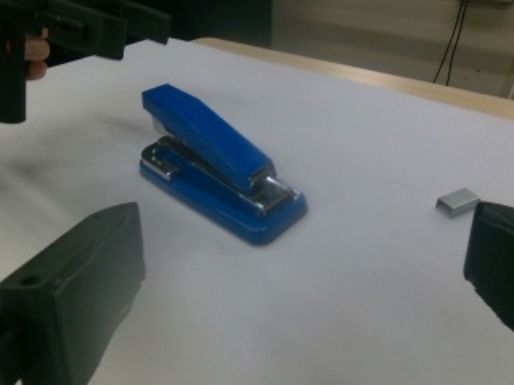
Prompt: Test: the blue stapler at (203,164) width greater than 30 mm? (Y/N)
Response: Y

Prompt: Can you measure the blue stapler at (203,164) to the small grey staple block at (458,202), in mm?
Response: roughly 164 mm

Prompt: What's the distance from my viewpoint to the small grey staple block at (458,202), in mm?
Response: roughly 215 mm

